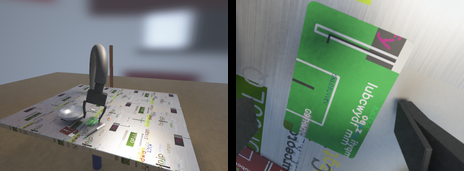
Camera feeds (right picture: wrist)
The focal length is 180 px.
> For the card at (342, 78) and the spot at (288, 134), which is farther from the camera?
The spot at (288, 134).
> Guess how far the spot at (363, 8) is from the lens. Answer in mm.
It's about 82mm away.
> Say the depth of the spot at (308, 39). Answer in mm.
Approximately 94mm.
